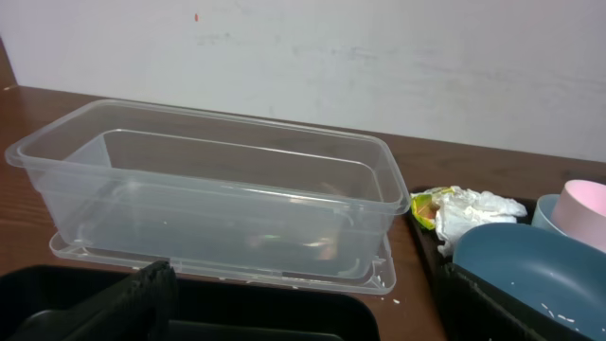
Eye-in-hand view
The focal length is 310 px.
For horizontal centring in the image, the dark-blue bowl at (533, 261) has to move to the left.
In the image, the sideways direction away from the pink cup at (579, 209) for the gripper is left.
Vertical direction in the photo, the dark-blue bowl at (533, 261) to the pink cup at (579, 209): up.
